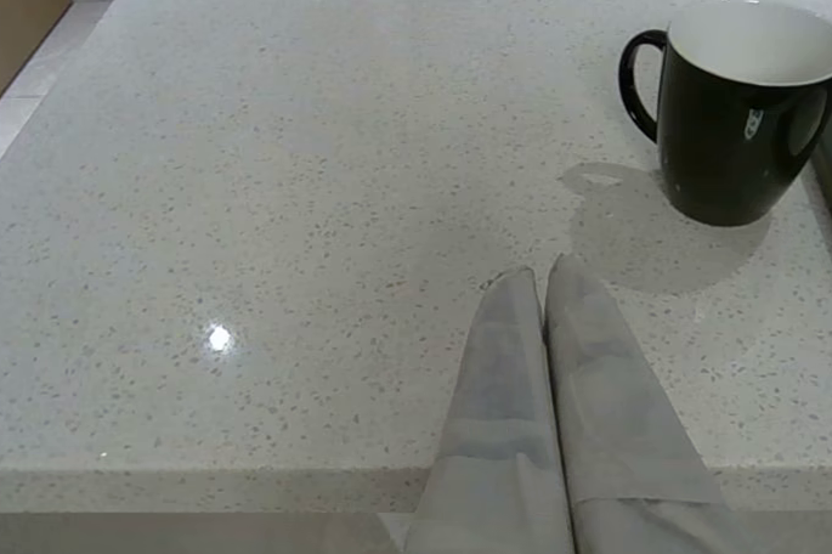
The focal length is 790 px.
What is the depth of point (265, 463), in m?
0.350
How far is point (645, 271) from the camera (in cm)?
42.6
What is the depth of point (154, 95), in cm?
56.3
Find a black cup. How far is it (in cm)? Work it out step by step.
Location: (756, 56)
Edges: (670, 200), (765, 2)
Size in pixels = √((765 − 670)² + (200 − 2)²) = 220 px
Actual size ≈ 11.6 cm
Depth = focal length × actual size / size in pixels = 790 × 11.6 / 220 = 41.7 cm
